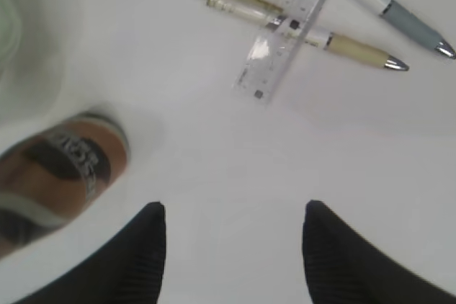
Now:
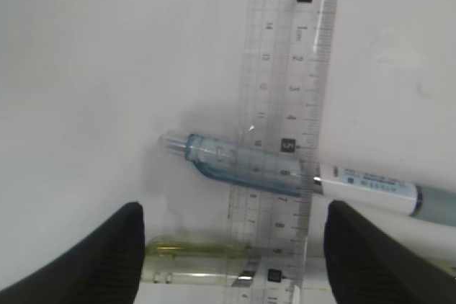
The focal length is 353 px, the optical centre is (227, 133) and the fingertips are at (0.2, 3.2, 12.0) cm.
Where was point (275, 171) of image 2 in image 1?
out of view
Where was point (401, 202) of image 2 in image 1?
[378, 5]
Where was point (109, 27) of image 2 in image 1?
out of view
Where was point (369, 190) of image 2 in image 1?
out of view
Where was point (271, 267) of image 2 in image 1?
[295, 19]
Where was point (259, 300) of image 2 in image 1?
[280, 36]
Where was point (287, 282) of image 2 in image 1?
[299, 30]
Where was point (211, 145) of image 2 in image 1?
out of view
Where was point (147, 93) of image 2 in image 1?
out of view
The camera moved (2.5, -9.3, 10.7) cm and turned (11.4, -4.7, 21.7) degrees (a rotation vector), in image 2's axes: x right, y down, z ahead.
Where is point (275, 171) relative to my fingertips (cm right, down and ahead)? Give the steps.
In image 1: out of view, so can't triangulate
Estimated depth ≈ 12.7 cm
Right of the camera = (x - centre x) × depth / focal length = (275 - 227) × 12.7 / 353 = 1.7 cm
Down from the camera = (y - centre y) × depth / focal length = (171 - 133) × 12.7 / 353 = 1.4 cm
Offset = (right, down, depth) - fingertips = (1.7, 1.4, 12.7) - (0.2, 3.2, 12.0) = (1.5, -1.8, 0.7) cm
Would closing now pinch that exact spot? maybe
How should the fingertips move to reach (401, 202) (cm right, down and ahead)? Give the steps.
In image 1: (378, 5)
Lens distortion: small
With the camera's turn undone = (378, 5) rotated by (-11.4, 4.7, -21.7) degrees = (358, 26)
Disparity in y = 26 - 202 = -176 px
Pixels from centre = 26 - 133 = -107 px
Depth = (focal length × move down - pixels from centre × move ahead) / disparity = (353 × (-9.3) - (-107) × 10.7) / (-176) = (-3282.9 - (-1144.9)) / (-176) = -2138 / (-176) = 12.1 cm
Right of the camera = (x - centre x) × depth / focal length = (401 - 227) × 12.1 / 353 = 6.0 cm
Down from the camera = (y - centre y) × depth / focal length = (202 - 133) × 12.1 / 353 = 2.4 cm
Offset = (right, down, depth) - fingertips = (6.0, 2.4, 12.1) - (0.2, 3.2, 12.0) = (5.8, -0.8, 0.1) cm
Would closing now pinch that exact spot? no
